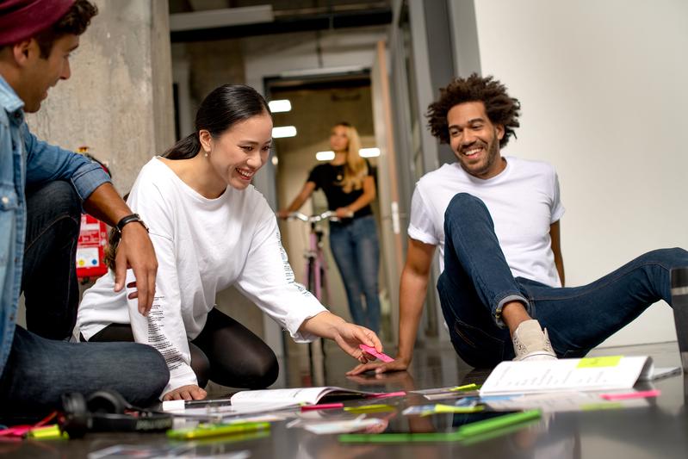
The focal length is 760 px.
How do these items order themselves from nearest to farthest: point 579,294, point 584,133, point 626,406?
point 626,406 < point 579,294 < point 584,133

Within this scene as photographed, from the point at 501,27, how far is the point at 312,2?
408cm

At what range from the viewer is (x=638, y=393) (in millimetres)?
1265

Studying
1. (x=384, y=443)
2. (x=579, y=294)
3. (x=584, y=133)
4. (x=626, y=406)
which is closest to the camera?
(x=384, y=443)

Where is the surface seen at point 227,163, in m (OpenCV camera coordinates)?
(-0.32, -0.18, 2.11)

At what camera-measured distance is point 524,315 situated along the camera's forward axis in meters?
1.75

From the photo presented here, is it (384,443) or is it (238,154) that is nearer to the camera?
(384,443)

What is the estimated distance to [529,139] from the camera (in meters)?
3.45

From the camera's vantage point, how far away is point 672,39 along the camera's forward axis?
11.5 feet

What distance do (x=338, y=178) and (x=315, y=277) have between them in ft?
2.61

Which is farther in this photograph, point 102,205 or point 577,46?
point 577,46

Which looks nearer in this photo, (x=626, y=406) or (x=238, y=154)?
(x=626, y=406)

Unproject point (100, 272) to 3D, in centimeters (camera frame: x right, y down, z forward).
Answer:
(-104, 18, 322)

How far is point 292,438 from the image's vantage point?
1069 mm

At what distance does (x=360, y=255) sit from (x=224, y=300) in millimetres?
1143

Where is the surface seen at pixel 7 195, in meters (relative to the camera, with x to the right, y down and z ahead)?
(-0.60, -0.06, 1.36)

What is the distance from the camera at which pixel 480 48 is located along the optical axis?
11.4 ft

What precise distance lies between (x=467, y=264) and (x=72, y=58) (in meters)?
2.43

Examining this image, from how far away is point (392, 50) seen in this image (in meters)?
5.68

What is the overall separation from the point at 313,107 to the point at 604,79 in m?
7.21

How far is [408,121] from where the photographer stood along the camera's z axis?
205 inches

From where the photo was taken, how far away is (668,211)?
3.48 m

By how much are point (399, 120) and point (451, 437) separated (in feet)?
15.5
